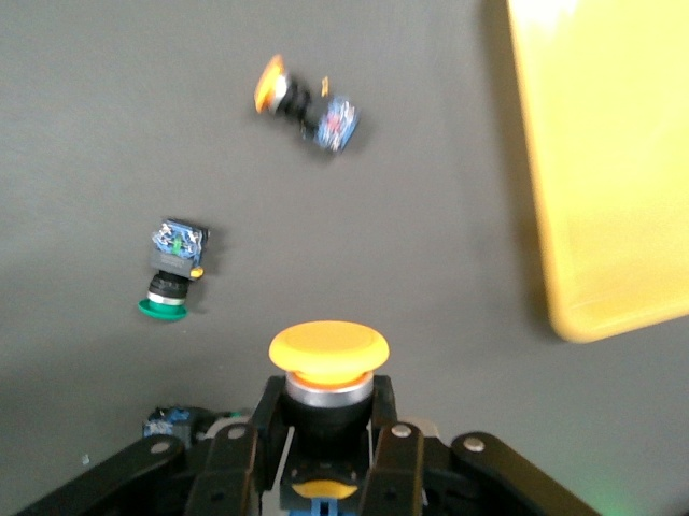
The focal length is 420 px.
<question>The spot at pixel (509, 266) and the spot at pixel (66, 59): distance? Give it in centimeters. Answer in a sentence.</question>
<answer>Going straight from the spot at pixel (509, 266) to the spot at pixel (66, 59) covers 40.4cm.</answer>
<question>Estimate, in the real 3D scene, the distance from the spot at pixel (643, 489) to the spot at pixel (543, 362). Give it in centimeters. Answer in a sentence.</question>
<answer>As the crow flies, the spot at pixel (643, 489) to the spot at pixel (543, 362) is 20.6cm.</answer>
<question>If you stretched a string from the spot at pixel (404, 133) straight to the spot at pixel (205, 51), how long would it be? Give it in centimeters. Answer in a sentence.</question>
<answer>The real-world distance between the spot at pixel (404, 133) and the spot at pixel (205, 51) is approximately 17.1cm.</answer>
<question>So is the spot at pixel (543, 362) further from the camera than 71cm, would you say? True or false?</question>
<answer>False.</answer>
